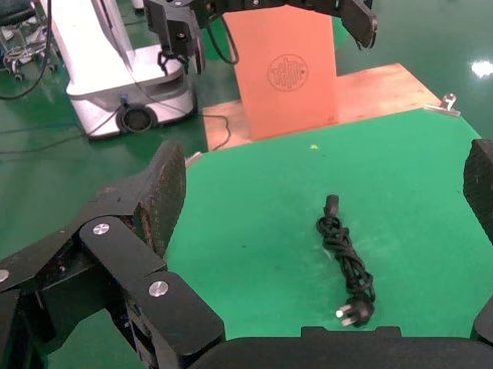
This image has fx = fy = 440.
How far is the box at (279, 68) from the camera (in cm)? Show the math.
True size: about 38.6 cm
Opposite edges: (236, 77), (334, 58)
Apparent size = sqrt((334 - 236)^2 + (77 - 58)^2) = 100 px
Distance = focal length * true size / apparent size = 440 * 38.6 / 100 = 169.8 cm
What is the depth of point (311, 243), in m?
0.67
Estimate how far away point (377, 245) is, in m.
0.66
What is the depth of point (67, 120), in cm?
254.9
